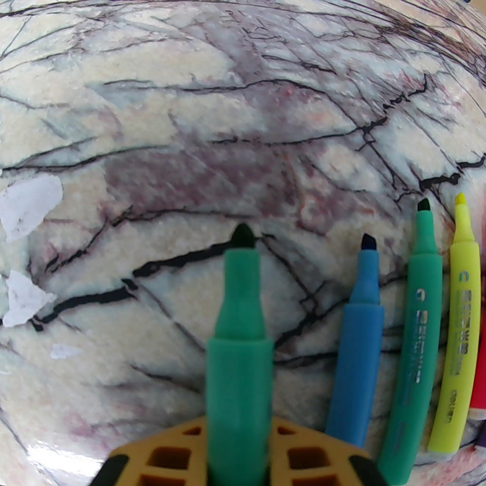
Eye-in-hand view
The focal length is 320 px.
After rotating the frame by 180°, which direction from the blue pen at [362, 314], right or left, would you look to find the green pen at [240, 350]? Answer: right
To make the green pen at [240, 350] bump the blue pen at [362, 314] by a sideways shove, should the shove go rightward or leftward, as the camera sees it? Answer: rightward
